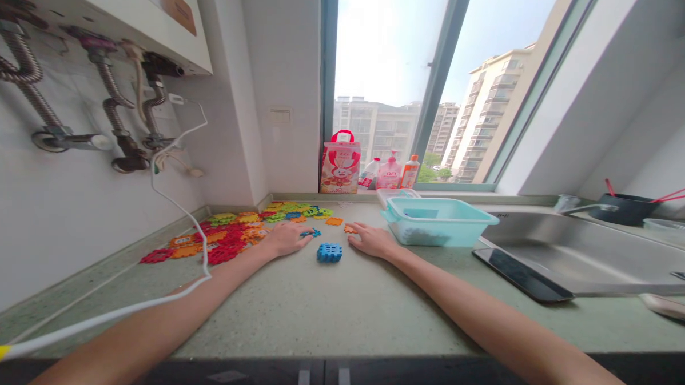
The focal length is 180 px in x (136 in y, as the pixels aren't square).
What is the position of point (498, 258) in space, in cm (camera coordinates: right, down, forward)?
(36.8, 20.8, 44.7)

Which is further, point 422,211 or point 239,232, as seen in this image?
point 422,211

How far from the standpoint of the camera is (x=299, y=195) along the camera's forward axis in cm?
78.0

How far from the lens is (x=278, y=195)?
76.6cm

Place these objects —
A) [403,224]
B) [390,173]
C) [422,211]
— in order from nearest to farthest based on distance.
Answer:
1. [403,224]
2. [422,211]
3. [390,173]

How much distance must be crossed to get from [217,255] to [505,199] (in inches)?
48.85

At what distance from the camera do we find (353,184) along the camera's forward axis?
78.3 cm

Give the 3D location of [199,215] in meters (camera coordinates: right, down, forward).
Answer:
(-0.489, 0.106, 0.569)

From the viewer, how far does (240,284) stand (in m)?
0.319

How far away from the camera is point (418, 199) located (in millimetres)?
591

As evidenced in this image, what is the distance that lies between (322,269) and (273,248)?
125 mm

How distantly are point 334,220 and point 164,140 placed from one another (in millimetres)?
533

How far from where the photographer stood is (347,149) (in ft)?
2.299

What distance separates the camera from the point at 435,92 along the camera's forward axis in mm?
734

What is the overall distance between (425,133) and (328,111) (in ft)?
1.431

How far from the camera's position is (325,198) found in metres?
0.783

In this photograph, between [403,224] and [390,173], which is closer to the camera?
[403,224]

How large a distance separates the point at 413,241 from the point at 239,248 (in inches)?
17.82

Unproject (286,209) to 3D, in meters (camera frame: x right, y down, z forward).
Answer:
(-0.217, 0.087, 0.671)

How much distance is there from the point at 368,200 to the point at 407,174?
0.786ft

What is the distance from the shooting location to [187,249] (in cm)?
42.1

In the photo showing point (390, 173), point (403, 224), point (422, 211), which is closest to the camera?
point (403, 224)
